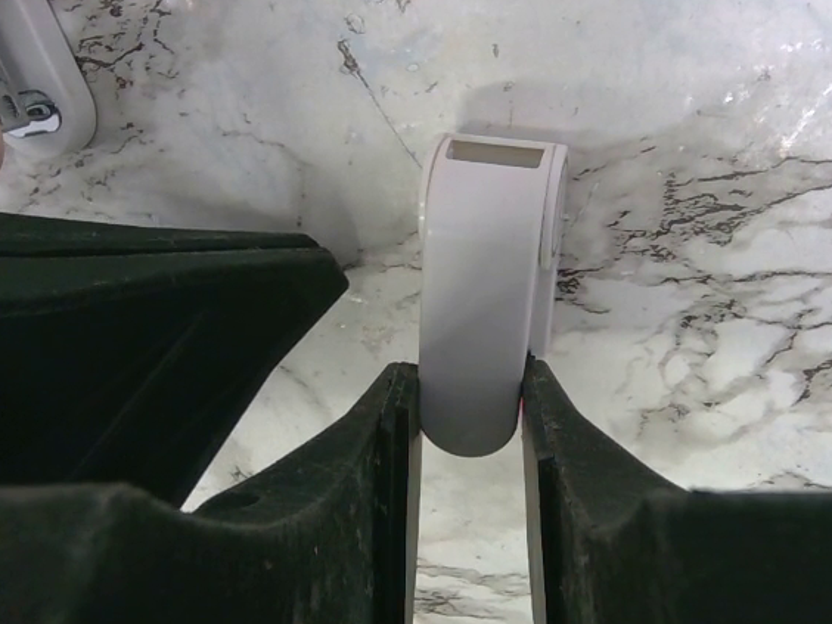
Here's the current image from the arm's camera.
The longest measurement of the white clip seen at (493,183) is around 6.7 cm.
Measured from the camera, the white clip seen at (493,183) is 11.8 cm away.
